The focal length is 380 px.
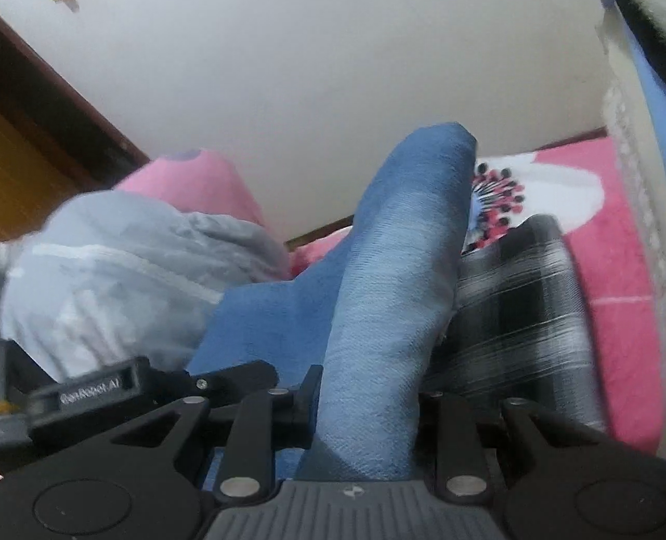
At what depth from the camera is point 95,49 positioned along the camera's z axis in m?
1.085

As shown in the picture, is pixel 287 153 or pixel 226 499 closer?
pixel 226 499

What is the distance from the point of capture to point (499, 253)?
22.4cm

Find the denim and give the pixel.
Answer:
(399, 248)

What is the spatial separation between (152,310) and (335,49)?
88.4cm

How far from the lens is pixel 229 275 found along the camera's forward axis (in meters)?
0.326

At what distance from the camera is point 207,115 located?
122.5 centimetres

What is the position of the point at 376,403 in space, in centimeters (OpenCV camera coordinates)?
(1.0, 3.0, 8.4)

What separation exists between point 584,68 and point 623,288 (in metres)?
0.834

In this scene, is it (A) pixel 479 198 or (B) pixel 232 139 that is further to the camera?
(B) pixel 232 139

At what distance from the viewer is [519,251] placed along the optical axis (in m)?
0.211

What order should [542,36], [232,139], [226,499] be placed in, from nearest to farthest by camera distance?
[226,499] → [542,36] → [232,139]

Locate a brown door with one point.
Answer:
(20, 145)

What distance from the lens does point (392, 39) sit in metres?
0.833

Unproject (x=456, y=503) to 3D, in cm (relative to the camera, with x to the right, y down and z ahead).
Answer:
(1.9, 3.7, 5.2)

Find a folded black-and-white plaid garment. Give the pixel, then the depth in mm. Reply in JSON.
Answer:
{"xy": [513, 321], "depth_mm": 185}

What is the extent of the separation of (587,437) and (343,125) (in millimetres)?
1133

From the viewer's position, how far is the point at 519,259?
0.677 feet

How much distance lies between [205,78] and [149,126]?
41.8 centimetres

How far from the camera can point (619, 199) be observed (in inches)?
8.38
